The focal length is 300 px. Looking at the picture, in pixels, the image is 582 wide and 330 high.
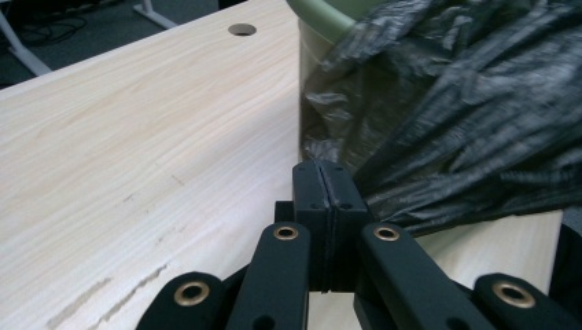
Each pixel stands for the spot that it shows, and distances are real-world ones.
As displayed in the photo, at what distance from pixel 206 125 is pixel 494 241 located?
1.077 feet

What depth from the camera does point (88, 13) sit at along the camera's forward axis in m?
1.927

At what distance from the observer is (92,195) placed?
0.928ft

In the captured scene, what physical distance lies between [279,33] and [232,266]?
1.381ft

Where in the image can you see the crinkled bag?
(455, 116)

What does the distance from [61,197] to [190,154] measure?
0.407ft

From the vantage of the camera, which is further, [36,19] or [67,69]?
[36,19]

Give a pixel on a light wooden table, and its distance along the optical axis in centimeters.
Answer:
(139, 138), 33.7 centimeters

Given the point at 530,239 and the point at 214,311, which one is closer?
the point at 214,311

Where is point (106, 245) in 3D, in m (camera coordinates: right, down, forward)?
(-0.158, 0.068, 0.252)

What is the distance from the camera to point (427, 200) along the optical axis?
4.74 inches

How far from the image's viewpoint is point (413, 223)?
12.6 cm

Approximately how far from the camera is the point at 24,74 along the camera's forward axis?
1.469 m

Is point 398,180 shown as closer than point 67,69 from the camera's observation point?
Yes

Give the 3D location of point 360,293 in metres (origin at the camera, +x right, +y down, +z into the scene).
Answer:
(0.018, 0.033, 0.077)

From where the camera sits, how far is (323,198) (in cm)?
8.7

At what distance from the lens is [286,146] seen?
34.5cm

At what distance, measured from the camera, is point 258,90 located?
1.350 feet

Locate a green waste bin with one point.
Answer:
(323, 15)

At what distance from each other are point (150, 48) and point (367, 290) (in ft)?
1.647
